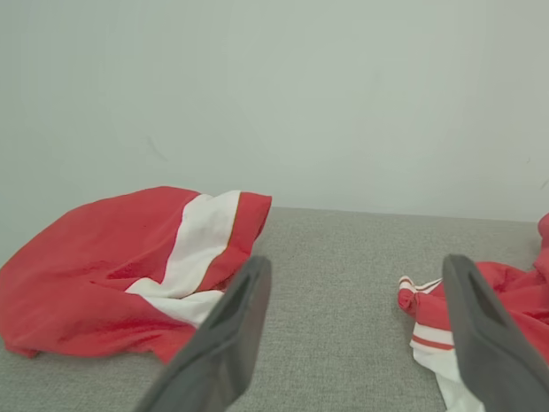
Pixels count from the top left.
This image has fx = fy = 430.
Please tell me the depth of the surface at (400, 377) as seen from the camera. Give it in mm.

244 millimeters

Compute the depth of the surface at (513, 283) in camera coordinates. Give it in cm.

30 centimeters

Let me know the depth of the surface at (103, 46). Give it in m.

0.66 meters

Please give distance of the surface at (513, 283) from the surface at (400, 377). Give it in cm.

13 centimeters

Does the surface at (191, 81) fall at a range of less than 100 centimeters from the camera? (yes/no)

Yes

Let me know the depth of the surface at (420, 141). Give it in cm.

61 centimeters

